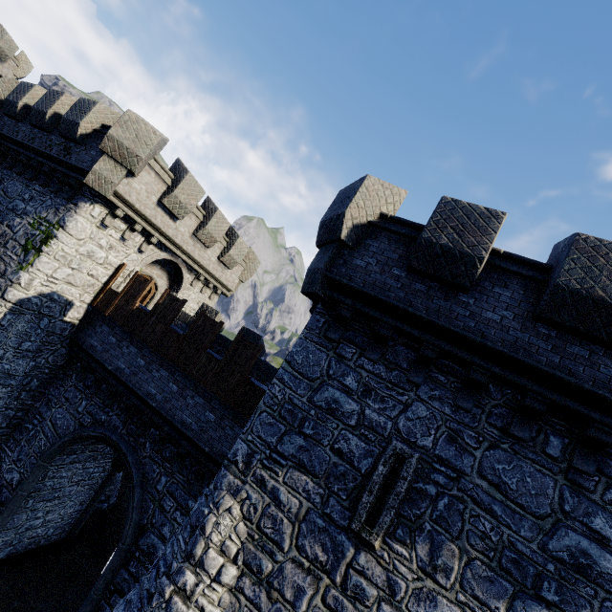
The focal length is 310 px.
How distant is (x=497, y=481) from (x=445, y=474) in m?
0.89

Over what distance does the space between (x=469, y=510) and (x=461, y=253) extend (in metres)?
4.82

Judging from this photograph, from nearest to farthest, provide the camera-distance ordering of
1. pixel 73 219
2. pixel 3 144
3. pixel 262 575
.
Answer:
pixel 262 575, pixel 73 219, pixel 3 144

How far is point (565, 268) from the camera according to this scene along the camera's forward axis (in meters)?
5.65

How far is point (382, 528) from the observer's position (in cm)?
566

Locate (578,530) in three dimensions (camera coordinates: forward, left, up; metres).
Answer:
(5.10, -4.53, -3.74)

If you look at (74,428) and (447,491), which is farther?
(74,428)

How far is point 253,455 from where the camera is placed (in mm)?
6797

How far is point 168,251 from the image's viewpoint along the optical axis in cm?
1546

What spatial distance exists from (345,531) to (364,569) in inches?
25.6

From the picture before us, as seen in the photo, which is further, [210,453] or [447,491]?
[210,453]

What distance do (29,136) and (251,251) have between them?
38.5 ft

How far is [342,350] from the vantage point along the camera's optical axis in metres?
7.15

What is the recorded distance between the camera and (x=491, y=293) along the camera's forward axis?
20.7 ft

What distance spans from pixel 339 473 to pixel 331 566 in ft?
5.13

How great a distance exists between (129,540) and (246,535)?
633cm

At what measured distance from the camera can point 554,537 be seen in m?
5.14

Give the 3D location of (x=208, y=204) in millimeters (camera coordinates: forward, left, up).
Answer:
(16016, 5080, 5330)

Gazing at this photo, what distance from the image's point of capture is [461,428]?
6.02 metres

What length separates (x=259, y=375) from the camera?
14000 millimetres

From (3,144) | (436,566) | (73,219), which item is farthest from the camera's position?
(3,144)

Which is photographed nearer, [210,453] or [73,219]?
[210,453]

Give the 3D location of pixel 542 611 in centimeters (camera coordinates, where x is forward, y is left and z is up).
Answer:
(487, -376, -486)
